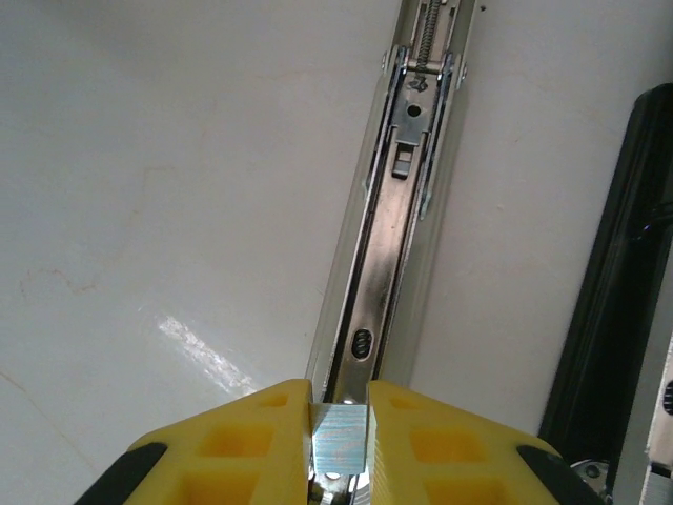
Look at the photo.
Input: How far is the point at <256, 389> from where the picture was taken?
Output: 154 millimetres
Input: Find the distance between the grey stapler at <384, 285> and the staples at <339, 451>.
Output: 47 millimetres
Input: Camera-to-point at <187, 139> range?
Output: 166 millimetres
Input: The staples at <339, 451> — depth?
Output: 92 millimetres
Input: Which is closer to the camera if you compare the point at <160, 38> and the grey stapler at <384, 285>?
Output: The grey stapler at <384, 285>
